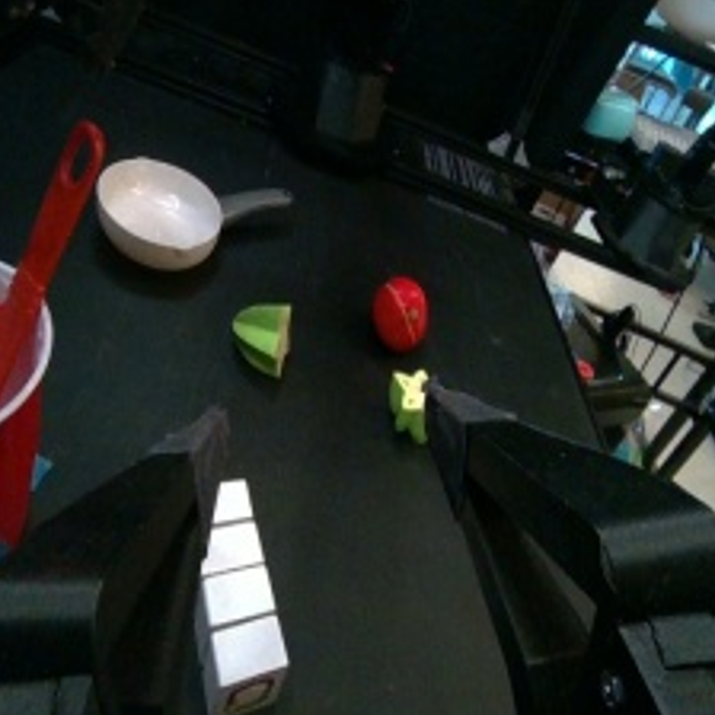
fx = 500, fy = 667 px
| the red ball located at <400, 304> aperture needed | 2.0 inches |
